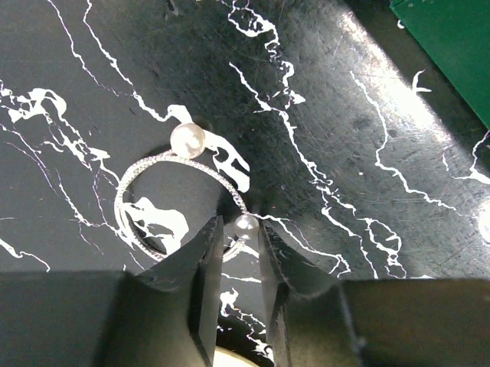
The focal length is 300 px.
Could you tell me the width of the larger pearl @ column 187, row 137? Report lengths in mm. Answer in JSON. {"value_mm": 15}
If I'm looking through this camera, how far away is the larger pearl @ column 187, row 137? Report lengths in mm. Answer in JSON. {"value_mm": 130}
